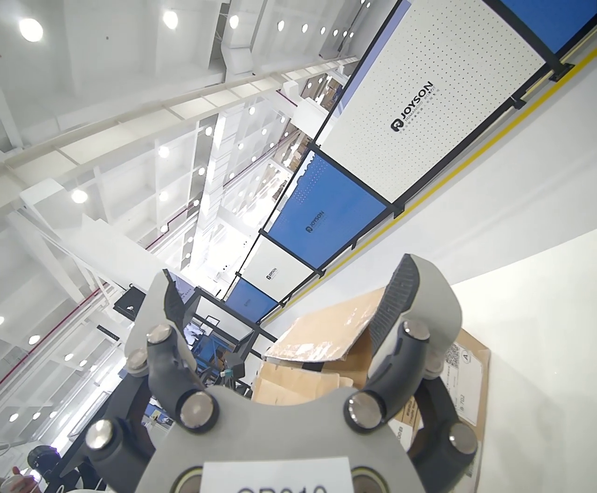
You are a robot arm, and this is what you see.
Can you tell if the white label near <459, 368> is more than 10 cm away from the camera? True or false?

True.

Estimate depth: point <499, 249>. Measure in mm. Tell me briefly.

From where the picture was taken, point <499, 249> is about 1061 mm away.

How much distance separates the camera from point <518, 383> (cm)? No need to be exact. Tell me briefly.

In camera coordinates, point <518, 383> has a depth of 23 cm.

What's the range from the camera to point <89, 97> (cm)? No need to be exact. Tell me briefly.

Relative to the camera, point <89, 97> sits at a depth of 394 cm.

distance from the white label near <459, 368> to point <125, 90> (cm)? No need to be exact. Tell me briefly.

The Euclidean distance from the white label near <459, 368> to point <125, 90> measures 645 cm.

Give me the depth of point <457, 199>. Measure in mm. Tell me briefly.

Measured from the camera, point <457, 199> is 1612 mm away.

